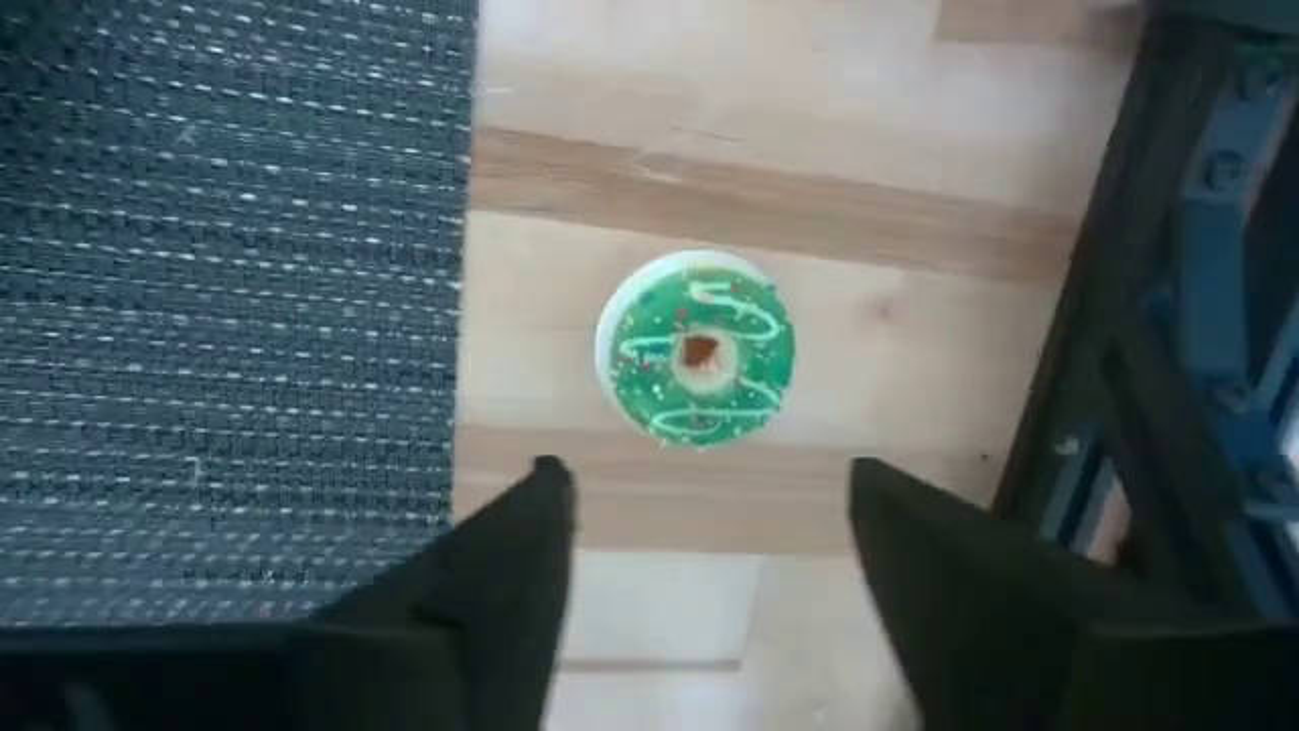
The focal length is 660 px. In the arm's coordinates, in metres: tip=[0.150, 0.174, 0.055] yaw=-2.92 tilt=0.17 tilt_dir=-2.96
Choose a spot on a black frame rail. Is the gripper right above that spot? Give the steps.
Black frame rail: at (1166, 305)
Spot straight below the gripper: (660, 370)
Offset right in the image ~ 0.124 m
Offset up in the image ~ 0.013 m
Image right, in the arm's axes = (cos(yaw), sin(yaw)) = (cos(-2.92), sin(-2.92)) = (-0.976, -0.220)
Image up, in the arm's axes = (-sin(yaw), cos(yaw)) = (0.220, -0.976)
Move = offset right * image right + offset up * image up = 0.124 * (-0.976, -0.220) + 0.013 * (0.220, -0.976) = (-0.118, -0.040) m
Target = tip + move = (0.150, 0.174) + (-0.118, -0.040) = (0.032, 0.134) m
Length of the move = sqrt((-0.118)**2 + (-0.040)**2) = 0.125 m
Lined up (within 0.02 m)? 0.125 >= 0.02, so no
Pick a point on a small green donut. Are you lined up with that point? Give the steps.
Small green donut: at (699, 374)
Spot straight below the gripper: (660, 370)
Offset right in the image ~ 0.010 m
Offset up in the image ~ -0.002 m
Image right, in the arm's axes = (cos(yaw), sin(yaw)) = (cos(-2.92), sin(-2.92)) = (-0.976, -0.220)
Image up, in the arm's axes = (-sin(yaw), cos(yaw)) = (0.220, -0.976)
Move = offset right * image right + offset up * image up = 0.010 * (-0.976, -0.220) + (-0.002) * (0.220, -0.976) = (-0.010, 0.000) m
Target = tip + move = (0.150, 0.174) + (-0.010, 0.000) = (0.140, 0.174) m
Length of the move = sqrt((-0.010)**2 + 0.000**2) = 0.010 m
Lined up (within 0.02 m)? 0.010 < 0.02, so yes
